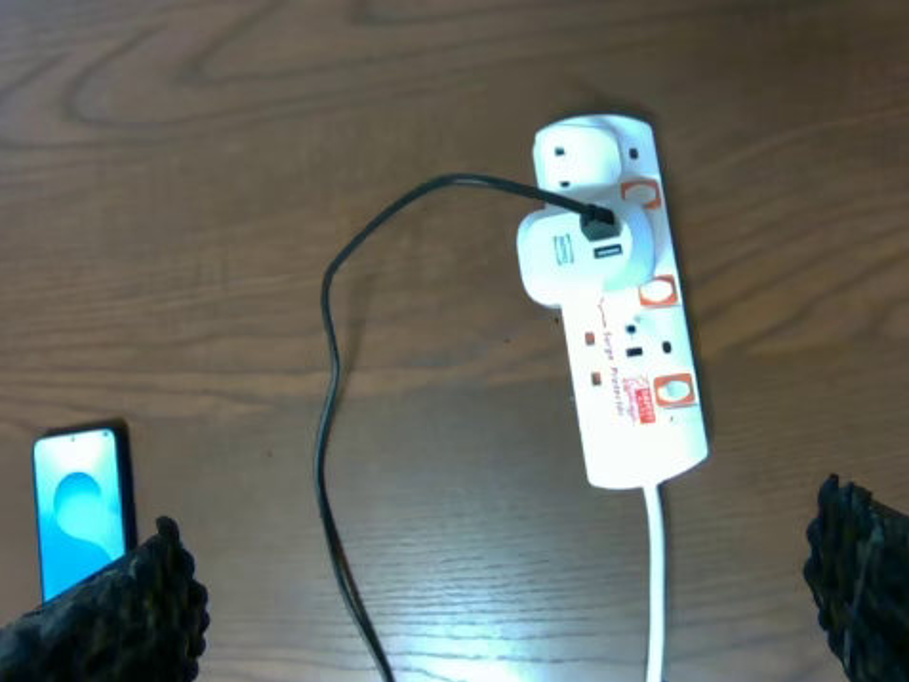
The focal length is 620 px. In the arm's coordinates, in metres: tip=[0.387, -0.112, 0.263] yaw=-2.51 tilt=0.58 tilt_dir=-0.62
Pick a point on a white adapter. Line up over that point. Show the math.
White adapter: pixel (574, 248)
Going straight down, the gripper lands at: (579, 455)
Offset right in the image ≈ 0.003 m
Offset up in the image ≈ 0.107 m
Image right, in the arm's axes = (cos(yaw), sin(yaw)) = (cos(-2.51), sin(-2.51)) = (-0.807, -0.590)
Image up, in the arm's axes = (-sin(yaw), cos(yaw)) = (0.590, -0.807)
Move = offset right · image right + offset up · image up = 0.003 · (-0.807, -0.590) + 0.107 · (0.590, -0.807) = (0.061, -0.088) m
Goal = tip + move = (0.387, -0.112) + (0.061, -0.088) = (0.448, -0.200) m
Length of the move = √(0.061² + (-0.088)²) = 0.107 m
Lined up before moving (within 0.02 m)? 0.107 ≥ 0.02, so no
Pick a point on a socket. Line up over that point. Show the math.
Socket: pixel (627, 334)
Going straight down, the gripper lands at: (579, 455)
Offset right in the image ≈ 0.028 m
Offset up in the image ≈ 0.067 m
Image right, in the arm's axes = (cos(yaw), sin(yaw)) = (cos(-2.51), sin(-2.51)) = (-0.807, -0.590)
Image up, in the arm's axes = (-sin(yaw), cos(yaw)) = (0.590, -0.807)
Move = offset right · image right + offset up · image up = 0.028 · (-0.807, -0.590) + 0.067 · (0.590, -0.807) = (0.017, -0.071) m
Goal = tip + move = (0.387, -0.112) + (0.017, -0.071) = (0.404, -0.183) m
Length of the move = √(0.017² + (-0.071)²) = 0.073 m
Lined up before moving (within 0.02 m)? 0.073 ≥ 0.02, so no
